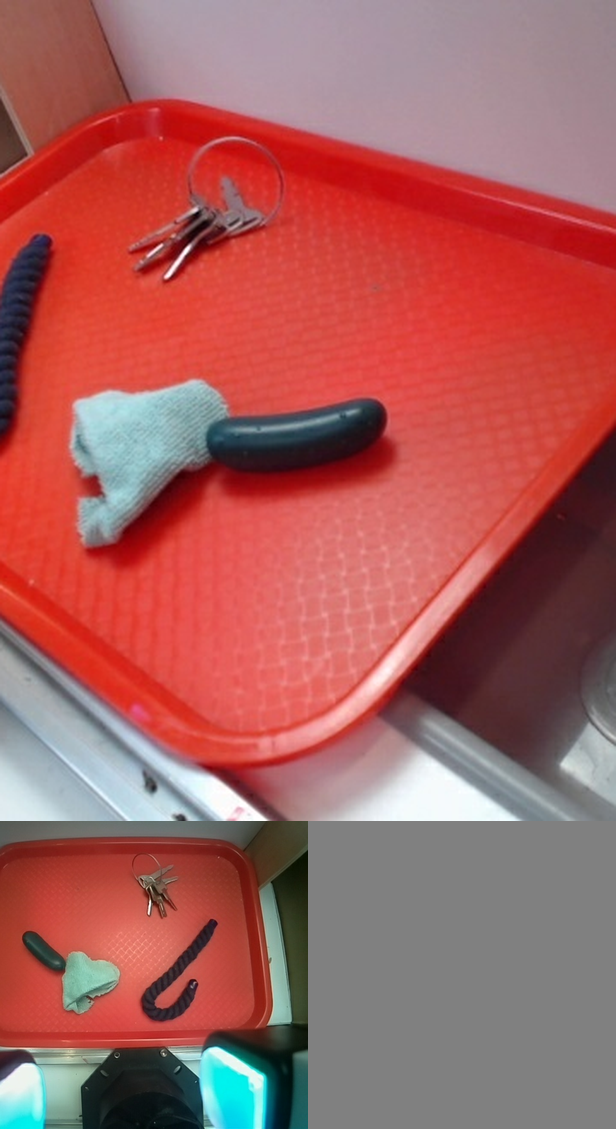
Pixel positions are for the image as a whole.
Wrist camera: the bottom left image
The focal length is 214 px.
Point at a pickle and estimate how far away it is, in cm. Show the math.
Pixel: (42, 948)
Opposite edges: (23, 934), (62, 970)
Span in pixels = √((62 − 23)² + (970 − 934)²) = 53 px
True span ≈ 7.1 cm
Depth = focal length × true span / span in pixels = 214 × 7.1 / 53 = 28.7 cm
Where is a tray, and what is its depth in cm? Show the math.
Pixel: (56, 883)
Opposite edges: (121, 838), (121, 1047)
Span in pixels = 1047 − 838 = 209 px
True span ≈ 28.9 cm
Depth = focal length × true span / span in pixels = 214 × 28.9 / 209 = 29.6 cm
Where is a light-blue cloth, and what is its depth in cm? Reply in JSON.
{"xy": [89, 980], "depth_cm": 25.9}
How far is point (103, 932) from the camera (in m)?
0.296
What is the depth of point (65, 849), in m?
0.301
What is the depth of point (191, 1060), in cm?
28.2
